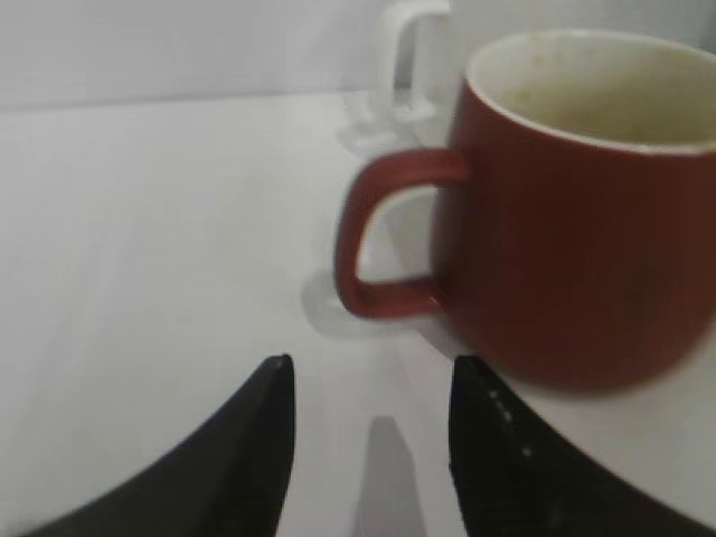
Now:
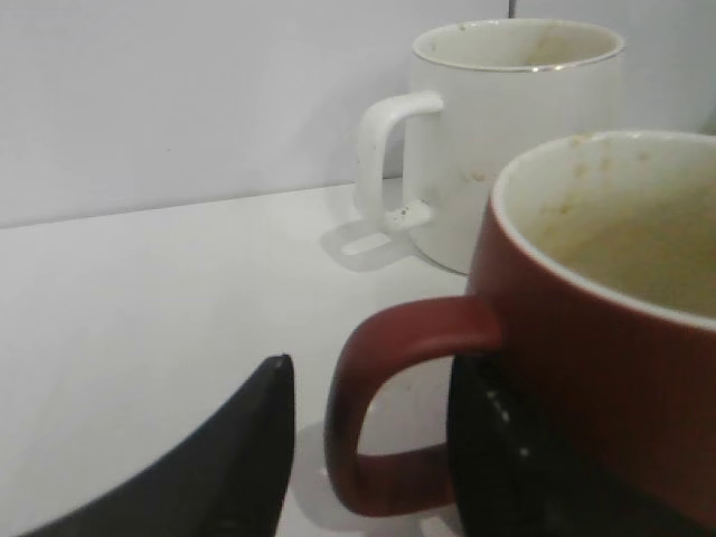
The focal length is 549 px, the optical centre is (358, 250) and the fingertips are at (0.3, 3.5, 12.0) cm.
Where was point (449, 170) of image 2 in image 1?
[452, 69]
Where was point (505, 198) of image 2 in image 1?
[477, 74]
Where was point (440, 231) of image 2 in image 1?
[440, 126]
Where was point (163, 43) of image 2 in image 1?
out of view
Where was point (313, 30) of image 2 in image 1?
out of view
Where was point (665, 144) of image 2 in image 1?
[604, 43]
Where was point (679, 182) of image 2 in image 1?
[619, 74]
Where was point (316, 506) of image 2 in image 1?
[325, 323]
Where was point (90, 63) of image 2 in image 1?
out of view
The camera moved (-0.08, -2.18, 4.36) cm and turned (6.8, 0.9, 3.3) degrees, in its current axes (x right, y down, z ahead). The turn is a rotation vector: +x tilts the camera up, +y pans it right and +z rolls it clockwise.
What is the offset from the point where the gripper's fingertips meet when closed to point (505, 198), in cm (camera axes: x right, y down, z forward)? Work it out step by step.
Same point in image 1: (477, 74)
Lens distortion: small
Corrected for the turn = (477, 74) rotated by (-6.8, -0.9, -3.3) degrees = (456, 138)
Shift in y = 138 - 198 = -60 px
Pixels from centre = 138 - 250 = -112 px
Depth = (focal length · move down - pixels from centre · move ahead) / shift = (549 · (-2.18) - (-112) · 4.36) / (-60) = (-1196.82 - (-488.32)) / (-60) = -708.5 / (-60) = 11.8 cm
Right of the camera = (x - centre x) · depth / focal length = (505 - 358) · 11.8 / 549 = 3.2 cm
Down from the camera = (y - centre y) · depth / focal length = (198 - 250) · 11.8 / 549 = -1.1 cm
From the fingertips = (right, down, depth) - fingertips = (3.2, -1.1, 11.8) - (0.3, 3.5, 12.0) = (2.9, -4.6, -0.2) cm
Between the fingers? no
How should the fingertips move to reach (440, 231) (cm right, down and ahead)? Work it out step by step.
Same point in image 1: (440, 126)
Lens distortion: small
Corrected for the turn = (440, 126) rotated by (-6.8, -0.9, -3.3) degrees = (424, 189)
Shift in y = 189 - 231 = -42 px
Pixels from centre = 189 - 250 = -61 px
Depth = (focal length · move down - pixels from centre · move ahead) / shift = (549 · (-2.18) - (-61) · 4.36) / (-42) = (-1196.82 - (-265.96)) / (-42) = -930.86 / (-42) = 22.2 cm
Right of the camera = (x - centre x) · depth / focal length = (440 - 358) · 22.2 / 549 = 3.3 cm
Down from the camera = (y - centre y) · depth / focal length = (231 - 250) · 22.2 / 549 = -0.8 cm
From the fingertips = (right, down, depth) - fingertips = (3.3, -0.8, 22.2) - (0.3, 3.5, 12.0) = (3.0, -4.3, 10.2) cm
Between the fingers? no
